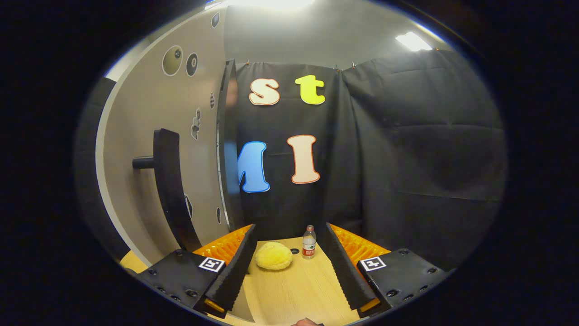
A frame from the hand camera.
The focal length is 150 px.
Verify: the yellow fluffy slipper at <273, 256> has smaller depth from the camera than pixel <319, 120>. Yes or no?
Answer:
yes
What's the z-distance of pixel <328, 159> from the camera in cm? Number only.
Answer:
85.2
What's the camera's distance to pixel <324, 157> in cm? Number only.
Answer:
84.5
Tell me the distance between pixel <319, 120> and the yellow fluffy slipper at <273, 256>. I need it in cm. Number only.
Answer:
85.0
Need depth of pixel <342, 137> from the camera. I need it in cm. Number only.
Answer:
84.7
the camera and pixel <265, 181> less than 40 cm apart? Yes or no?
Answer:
no
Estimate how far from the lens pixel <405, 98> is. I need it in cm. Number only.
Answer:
52.9
